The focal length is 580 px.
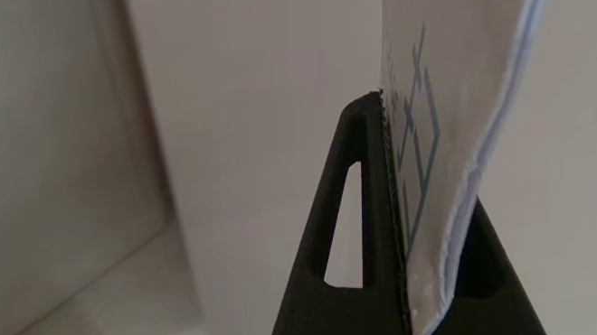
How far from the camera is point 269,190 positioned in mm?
507

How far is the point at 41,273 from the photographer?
40.53 inches

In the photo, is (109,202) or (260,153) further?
(109,202)

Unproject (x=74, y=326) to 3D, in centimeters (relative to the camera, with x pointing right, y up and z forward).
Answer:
(-40.3, -28.7, 108.3)

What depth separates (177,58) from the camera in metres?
0.446

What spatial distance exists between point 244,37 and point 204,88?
0.082 meters

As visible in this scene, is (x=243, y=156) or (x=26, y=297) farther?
(x=26, y=297)

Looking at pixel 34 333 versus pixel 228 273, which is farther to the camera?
pixel 34 333

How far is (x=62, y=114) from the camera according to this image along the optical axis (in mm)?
892

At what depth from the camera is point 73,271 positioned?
3.549 feet

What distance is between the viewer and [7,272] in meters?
0.973

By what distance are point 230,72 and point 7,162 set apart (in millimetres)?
586

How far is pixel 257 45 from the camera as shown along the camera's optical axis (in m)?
0.381

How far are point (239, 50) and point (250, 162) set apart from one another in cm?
12.2

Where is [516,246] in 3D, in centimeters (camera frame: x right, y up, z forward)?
(14.3, -5.2, 37.4)

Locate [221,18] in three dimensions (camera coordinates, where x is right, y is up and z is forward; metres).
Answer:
(-0.051, 0.099, 0.385)

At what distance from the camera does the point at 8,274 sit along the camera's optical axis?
0.979 meters

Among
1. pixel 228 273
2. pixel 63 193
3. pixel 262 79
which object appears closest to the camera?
pixel 262 79

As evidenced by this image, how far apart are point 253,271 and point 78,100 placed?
438mm

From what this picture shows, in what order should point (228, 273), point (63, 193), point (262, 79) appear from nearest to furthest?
point (262, 79), point (228, 273), point (63, 193)

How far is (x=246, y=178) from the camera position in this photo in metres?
0.511

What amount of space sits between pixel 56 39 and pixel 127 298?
0.508m

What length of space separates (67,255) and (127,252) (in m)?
0.132
